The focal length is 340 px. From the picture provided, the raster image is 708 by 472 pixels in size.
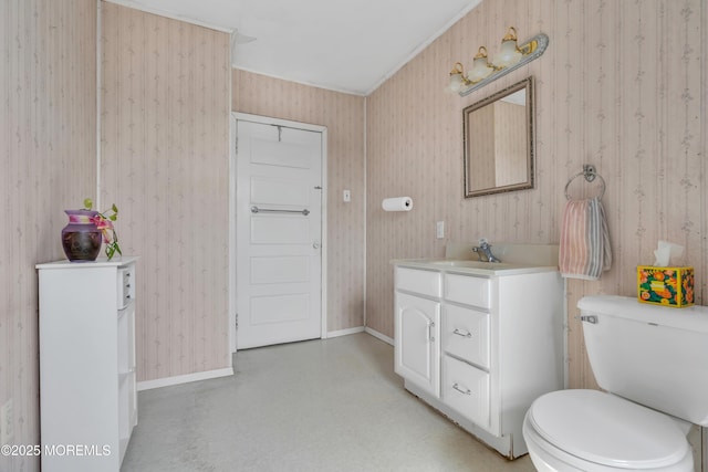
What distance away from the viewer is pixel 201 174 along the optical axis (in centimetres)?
244

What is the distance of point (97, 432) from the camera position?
52.3 inches

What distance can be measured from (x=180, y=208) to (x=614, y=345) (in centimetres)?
253

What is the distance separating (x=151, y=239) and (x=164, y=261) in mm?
172

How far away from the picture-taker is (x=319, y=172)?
3.32 metres

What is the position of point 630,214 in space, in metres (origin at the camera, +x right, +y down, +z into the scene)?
(1.17, -0.09, 1.43)

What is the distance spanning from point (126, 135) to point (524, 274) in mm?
2536

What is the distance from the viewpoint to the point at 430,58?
8.58ft

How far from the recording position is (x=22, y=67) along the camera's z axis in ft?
3.93

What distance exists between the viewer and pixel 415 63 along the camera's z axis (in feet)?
9.18

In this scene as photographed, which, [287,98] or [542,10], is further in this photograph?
[287,98]

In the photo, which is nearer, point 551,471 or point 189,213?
point 551,471

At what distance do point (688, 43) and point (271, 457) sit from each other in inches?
94.2

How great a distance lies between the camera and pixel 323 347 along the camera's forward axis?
307 centimetres

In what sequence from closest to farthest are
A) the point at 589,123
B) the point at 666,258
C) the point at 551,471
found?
1. the point at 551,471
2. the point at 666,258
3. the point at 589,123

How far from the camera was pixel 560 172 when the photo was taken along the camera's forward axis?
1701 mm

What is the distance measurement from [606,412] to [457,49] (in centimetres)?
225

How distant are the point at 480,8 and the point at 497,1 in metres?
0.14

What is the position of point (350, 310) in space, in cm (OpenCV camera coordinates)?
(-4, 77, 349)

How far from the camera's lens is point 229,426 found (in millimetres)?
1803

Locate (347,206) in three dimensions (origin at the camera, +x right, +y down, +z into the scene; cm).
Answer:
(-6, -31, 347)

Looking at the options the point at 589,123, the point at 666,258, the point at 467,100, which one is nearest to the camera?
the point at 666,258

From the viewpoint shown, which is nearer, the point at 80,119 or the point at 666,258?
the point at 666,258
